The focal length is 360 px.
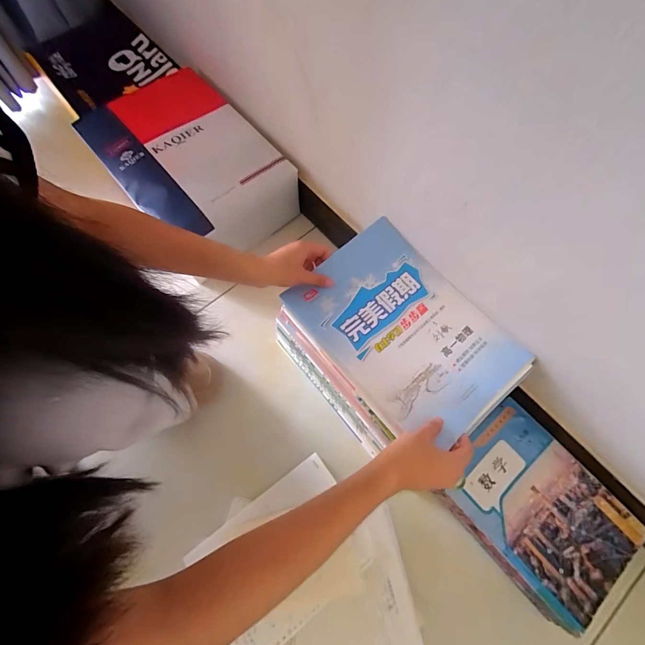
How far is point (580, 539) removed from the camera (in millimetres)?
505

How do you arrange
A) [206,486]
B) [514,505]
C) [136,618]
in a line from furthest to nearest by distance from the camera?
1. [206,486]
2. [514,505]
3. [136,618]

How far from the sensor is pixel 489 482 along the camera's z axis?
52.6 cm

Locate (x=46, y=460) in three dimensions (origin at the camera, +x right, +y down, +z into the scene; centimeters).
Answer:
(-17.8, 8.9, 23.0)

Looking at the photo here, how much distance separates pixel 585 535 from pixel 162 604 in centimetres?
56.3

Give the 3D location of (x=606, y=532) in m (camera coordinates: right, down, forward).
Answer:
(0.404, 0.299, 0.507)

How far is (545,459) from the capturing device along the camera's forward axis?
1.767 feet

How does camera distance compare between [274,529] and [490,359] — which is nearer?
[274,529]

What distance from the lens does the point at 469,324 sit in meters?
0.50

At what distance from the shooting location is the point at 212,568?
258mm

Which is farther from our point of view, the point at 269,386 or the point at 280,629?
the point at 269,386

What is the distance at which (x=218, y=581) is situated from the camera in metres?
0.25

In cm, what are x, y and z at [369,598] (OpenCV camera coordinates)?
(6.6, 39.0, 50.4)

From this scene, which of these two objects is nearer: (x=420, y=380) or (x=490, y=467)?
(x=420, y=380)

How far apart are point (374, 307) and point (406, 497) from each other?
0.31 metres

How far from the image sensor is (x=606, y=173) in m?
0.39

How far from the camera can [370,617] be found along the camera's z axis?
1.624 ft

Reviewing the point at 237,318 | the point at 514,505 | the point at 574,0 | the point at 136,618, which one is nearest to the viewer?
the point at 136,618

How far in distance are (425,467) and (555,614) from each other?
32.8 cm

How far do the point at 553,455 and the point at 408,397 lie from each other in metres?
0.28

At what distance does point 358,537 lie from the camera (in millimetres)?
532

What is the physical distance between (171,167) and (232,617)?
62.8 centimetres

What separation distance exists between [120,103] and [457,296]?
0.69m
